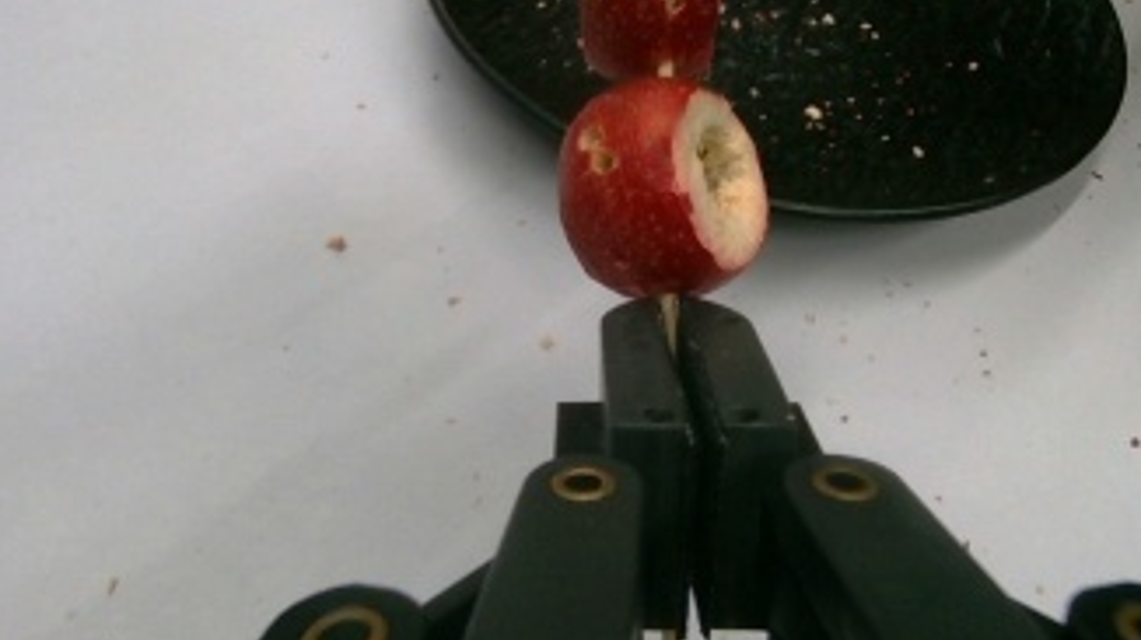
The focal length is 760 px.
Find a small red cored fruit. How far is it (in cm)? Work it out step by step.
Position in the image: (659, 169)
Opposite edges: (663, 78), (663, 292)
Size in pixels = 292 - 78 = 214 px
Actual size ≈ 2.4 cm
Distance = focal length × actual size / size in pixels = 760 × 2.4 / 214 = 8.5 cm
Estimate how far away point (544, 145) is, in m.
0.20
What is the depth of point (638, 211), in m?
0.08
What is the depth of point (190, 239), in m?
0.18
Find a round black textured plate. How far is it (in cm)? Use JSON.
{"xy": [918, 71], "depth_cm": 22.2}
